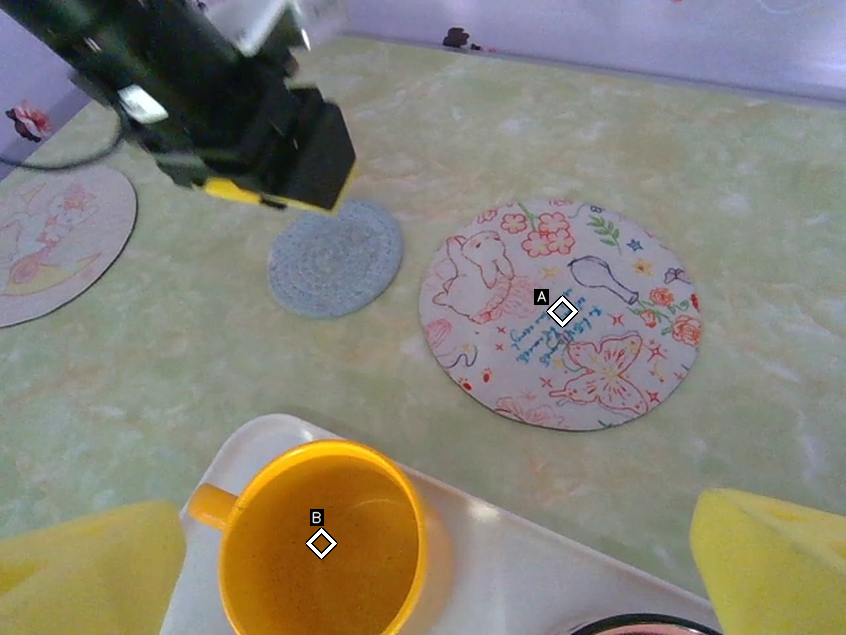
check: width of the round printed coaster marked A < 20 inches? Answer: Yes.
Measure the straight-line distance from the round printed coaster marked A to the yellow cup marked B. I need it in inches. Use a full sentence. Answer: From the round printed coaster marked A to the yellow cup marked B it is 7.9 inches.
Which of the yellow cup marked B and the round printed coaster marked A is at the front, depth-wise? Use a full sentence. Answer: Of the yellow cup marked B and the round printed coaster marked A, the one in front from the camera's view is the yellow cup.
